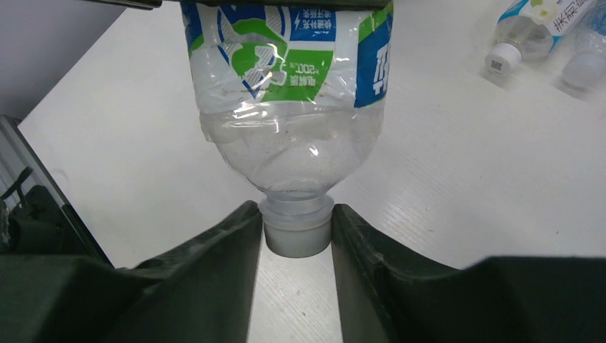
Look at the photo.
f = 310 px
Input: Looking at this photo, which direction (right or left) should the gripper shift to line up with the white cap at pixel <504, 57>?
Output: right
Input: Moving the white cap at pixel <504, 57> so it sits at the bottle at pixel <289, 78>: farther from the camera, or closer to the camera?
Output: closer
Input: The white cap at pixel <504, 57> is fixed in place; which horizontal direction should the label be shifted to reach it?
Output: right
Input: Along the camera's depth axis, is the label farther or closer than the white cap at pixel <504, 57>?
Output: closer
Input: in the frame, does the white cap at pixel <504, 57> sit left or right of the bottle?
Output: right
